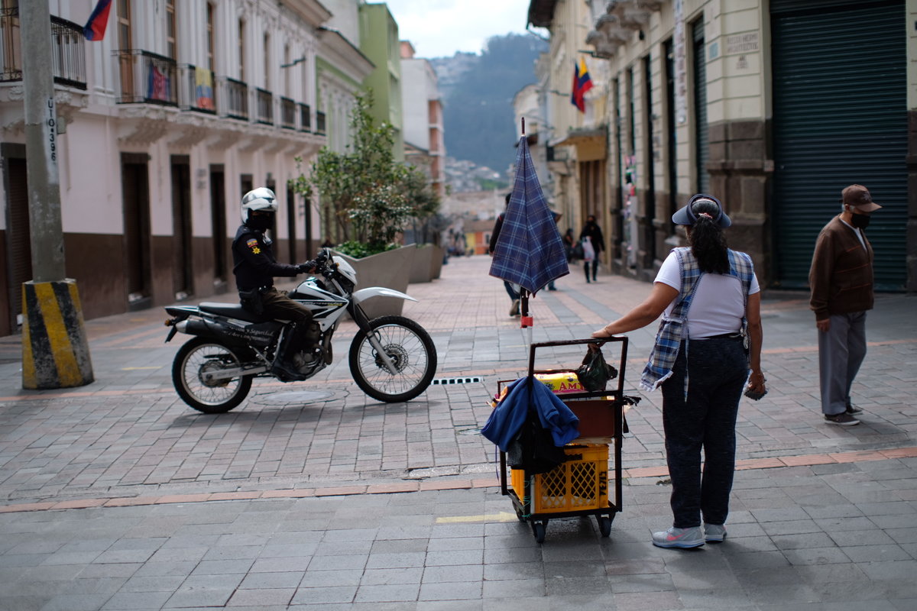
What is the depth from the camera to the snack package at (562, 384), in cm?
535.5
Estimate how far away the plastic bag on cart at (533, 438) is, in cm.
508.2
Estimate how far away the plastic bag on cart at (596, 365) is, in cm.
519.9
